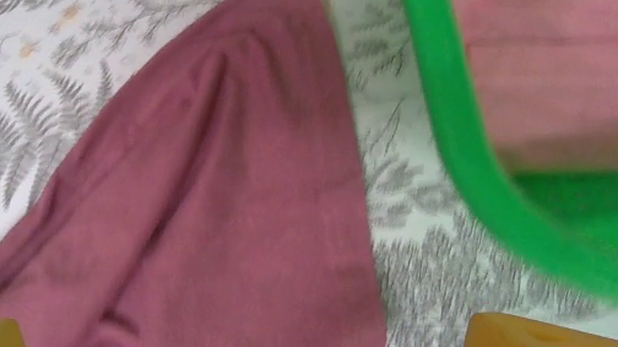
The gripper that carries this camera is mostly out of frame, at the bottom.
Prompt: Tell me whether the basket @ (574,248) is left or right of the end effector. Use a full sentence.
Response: In this image, the basket @ (574,248) sits on the gripper's right.

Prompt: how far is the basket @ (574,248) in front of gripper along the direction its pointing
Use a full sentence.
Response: Along the tool axis, the basket @ (574,248) sits beyond the tool tip by 4.5 centimetres.

